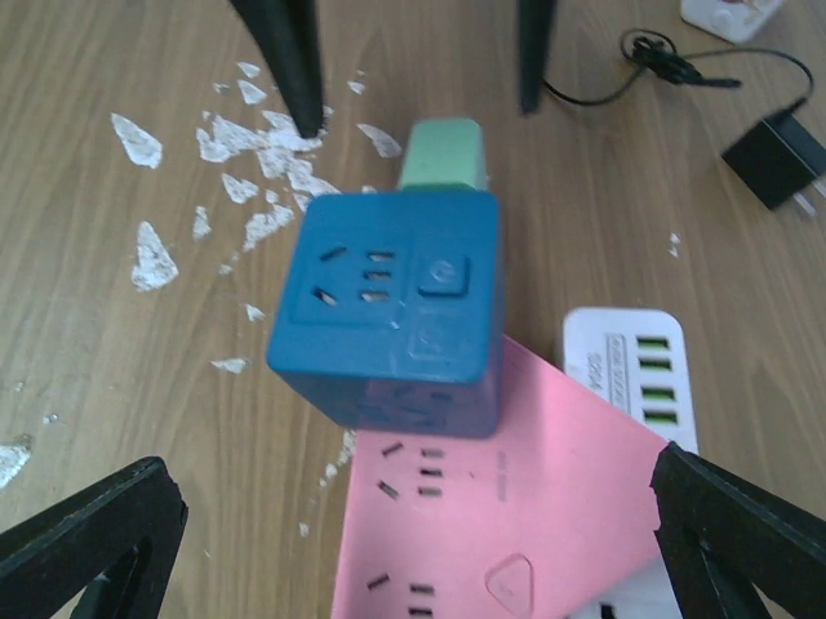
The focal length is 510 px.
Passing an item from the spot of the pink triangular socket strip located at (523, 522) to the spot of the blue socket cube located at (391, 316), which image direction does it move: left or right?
Left.
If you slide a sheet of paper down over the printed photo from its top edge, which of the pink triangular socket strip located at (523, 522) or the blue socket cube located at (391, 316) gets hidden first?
The blue socket cube.
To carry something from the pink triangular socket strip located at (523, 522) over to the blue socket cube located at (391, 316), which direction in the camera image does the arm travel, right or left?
Left.
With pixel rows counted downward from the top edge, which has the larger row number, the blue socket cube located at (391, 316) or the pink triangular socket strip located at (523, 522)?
The pink triangular socket strip.
